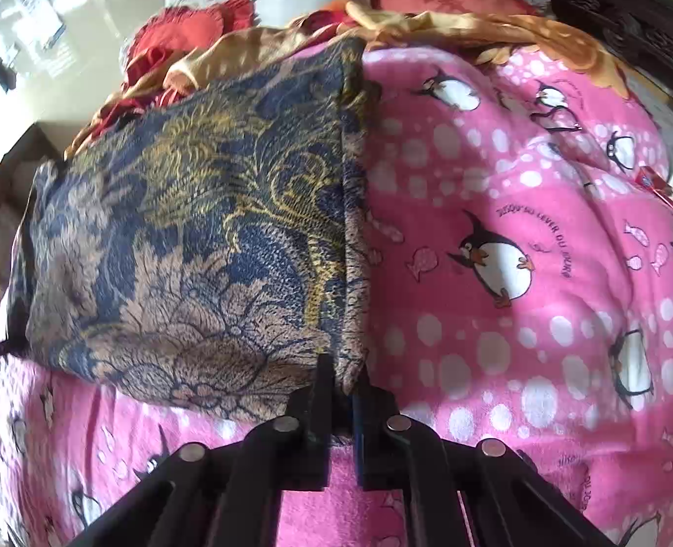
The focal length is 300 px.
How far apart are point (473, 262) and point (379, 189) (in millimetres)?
66

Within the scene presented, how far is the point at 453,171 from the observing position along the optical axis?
17.1 cm

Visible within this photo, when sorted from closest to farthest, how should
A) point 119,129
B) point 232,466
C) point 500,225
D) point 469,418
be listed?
point 232,466 → point 469,418 → point 500,225 → point 119,129

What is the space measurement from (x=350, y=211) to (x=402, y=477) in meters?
0.102

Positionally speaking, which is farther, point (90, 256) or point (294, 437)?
point (90, 256)

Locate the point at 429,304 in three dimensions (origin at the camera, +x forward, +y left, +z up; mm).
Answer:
(138, -44, -14)

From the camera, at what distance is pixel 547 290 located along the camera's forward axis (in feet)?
0.410

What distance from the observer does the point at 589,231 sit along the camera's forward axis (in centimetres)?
12.1

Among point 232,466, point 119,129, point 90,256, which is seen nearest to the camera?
point 232,466

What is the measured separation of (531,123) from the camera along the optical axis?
0.172 m

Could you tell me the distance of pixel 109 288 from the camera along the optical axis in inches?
6.25

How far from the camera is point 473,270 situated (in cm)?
15.0

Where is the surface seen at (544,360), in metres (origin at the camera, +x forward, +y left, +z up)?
(0.113, -0.098, -0.040)

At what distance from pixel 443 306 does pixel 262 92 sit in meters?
0.175

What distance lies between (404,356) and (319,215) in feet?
0.240

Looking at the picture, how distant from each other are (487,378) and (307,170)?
0.131 metres

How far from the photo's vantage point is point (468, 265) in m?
0.151

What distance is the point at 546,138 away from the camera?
156mm

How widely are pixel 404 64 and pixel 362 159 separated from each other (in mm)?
138

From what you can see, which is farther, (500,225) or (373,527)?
(500,225)

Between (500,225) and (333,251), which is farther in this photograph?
(500,225)

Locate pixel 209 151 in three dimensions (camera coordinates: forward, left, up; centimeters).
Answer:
(16.3, 7.8, 7.6)

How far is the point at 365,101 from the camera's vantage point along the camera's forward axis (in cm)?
15.3
